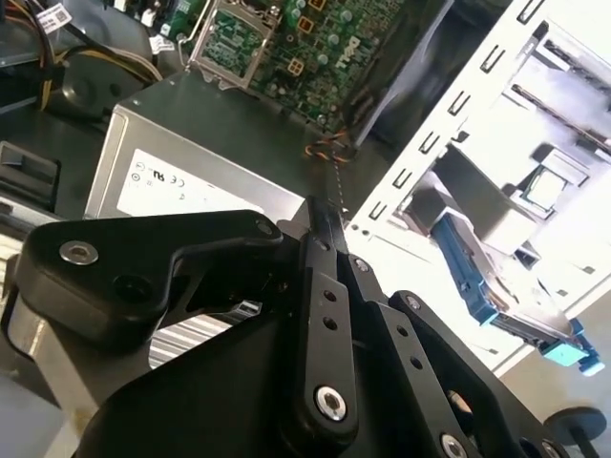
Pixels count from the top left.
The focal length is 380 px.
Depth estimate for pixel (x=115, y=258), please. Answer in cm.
7.4 centimeters.
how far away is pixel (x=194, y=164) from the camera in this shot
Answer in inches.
8.3 inches.
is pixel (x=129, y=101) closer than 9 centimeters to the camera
No.
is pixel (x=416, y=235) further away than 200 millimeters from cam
Yes.
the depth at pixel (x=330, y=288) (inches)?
3.7 inches.
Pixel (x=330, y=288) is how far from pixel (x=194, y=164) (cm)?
14.4 centimeters.
